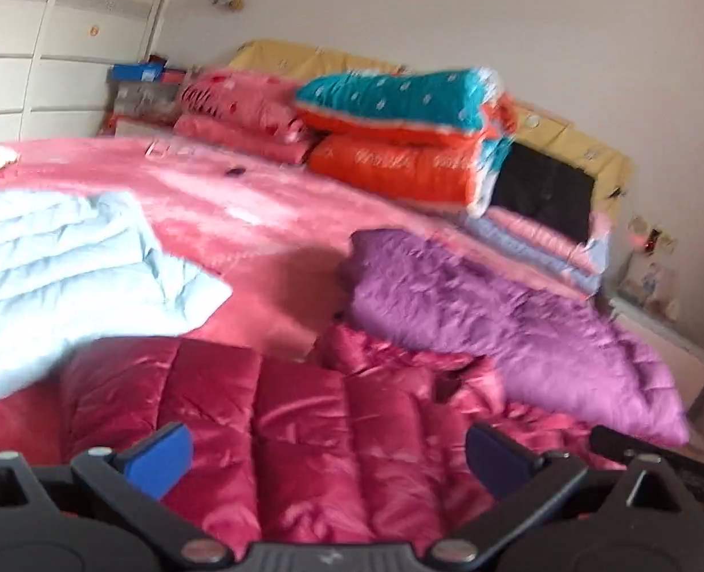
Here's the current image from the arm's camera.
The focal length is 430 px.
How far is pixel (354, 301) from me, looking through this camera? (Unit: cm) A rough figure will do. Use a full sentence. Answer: Along the camera's viewing axis, pixel (354, 301) is 39 cm out.
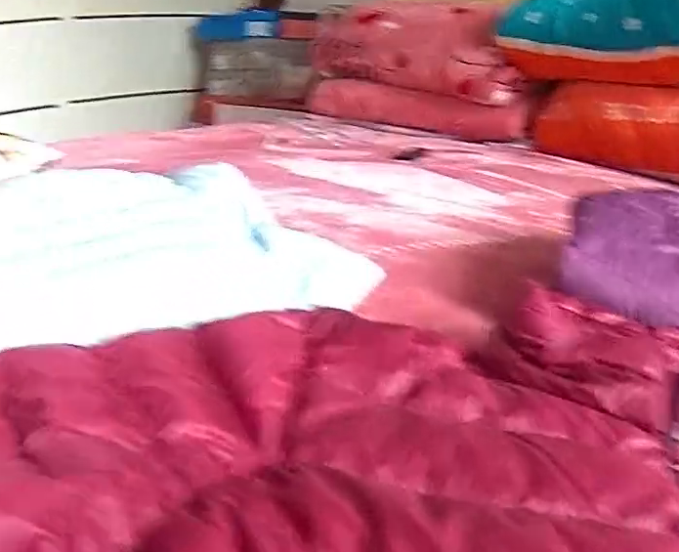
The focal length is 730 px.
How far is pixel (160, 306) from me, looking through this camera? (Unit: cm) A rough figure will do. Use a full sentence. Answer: Along the camera's viewing axis, pixel (160, 306) is 36 cm out.
